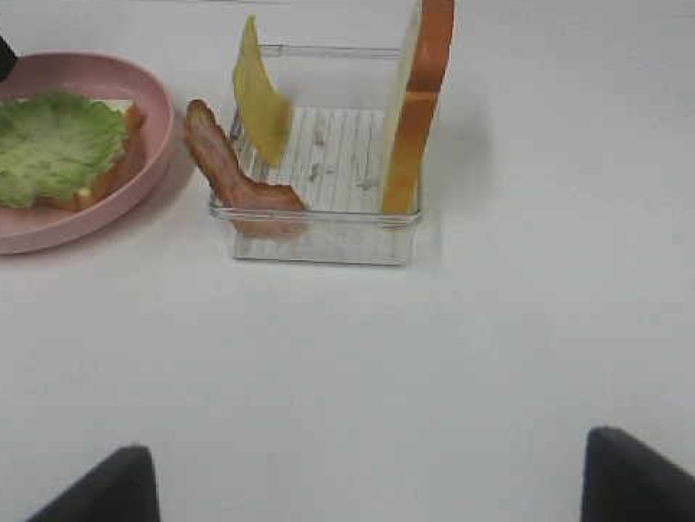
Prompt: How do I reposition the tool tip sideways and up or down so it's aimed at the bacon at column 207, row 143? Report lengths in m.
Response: 0.085 m left; 0.004 m up

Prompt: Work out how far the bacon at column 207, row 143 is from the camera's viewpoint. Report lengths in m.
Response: 0.437 m

